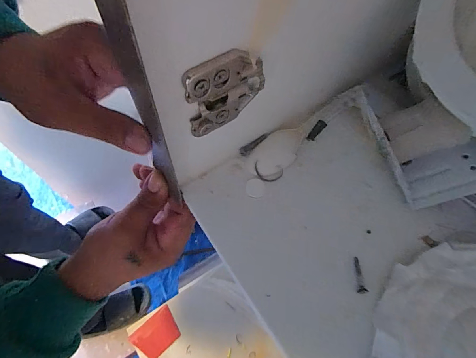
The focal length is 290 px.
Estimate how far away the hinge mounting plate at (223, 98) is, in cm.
16.7
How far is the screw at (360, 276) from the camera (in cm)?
20.5
